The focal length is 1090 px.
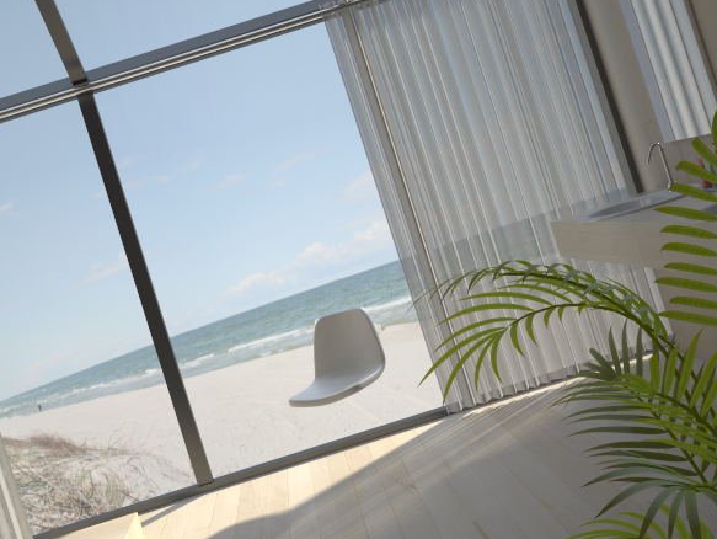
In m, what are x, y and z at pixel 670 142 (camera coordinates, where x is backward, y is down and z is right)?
(-4.90, -0.57, 1.38)

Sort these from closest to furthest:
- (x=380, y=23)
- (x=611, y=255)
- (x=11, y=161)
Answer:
(x=611, y=255) → (x=380, y=23) → (x=11, y=161)

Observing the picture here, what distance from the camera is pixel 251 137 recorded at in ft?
50.9

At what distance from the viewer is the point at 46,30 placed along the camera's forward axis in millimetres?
15043

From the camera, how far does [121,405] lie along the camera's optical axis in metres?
15.2

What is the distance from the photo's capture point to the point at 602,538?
3280mm

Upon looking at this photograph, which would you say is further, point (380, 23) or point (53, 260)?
point (53, 260)

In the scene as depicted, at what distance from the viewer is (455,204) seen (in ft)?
17.3

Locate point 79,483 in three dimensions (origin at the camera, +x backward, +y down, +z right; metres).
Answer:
(-14.98, 2.95, -3.86)

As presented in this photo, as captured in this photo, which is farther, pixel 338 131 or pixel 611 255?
pixel 338 131

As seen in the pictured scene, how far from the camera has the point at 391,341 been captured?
51.6 ft

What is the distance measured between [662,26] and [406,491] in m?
2.15

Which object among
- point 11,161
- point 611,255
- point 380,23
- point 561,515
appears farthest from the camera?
point 11,161

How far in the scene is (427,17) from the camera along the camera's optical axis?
528 centimetres

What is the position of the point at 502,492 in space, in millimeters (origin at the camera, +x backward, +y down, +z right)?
(-3984, 792, 508)

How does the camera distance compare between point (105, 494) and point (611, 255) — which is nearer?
point (611, 255)

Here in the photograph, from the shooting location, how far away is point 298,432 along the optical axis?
1574cm

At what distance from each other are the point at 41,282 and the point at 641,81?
37.7ft

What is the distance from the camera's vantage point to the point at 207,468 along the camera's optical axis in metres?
5.38

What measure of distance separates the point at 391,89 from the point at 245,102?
412 inches

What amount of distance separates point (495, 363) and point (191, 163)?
1383 cm

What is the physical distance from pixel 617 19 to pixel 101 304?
11373 mm

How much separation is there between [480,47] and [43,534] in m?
3.21
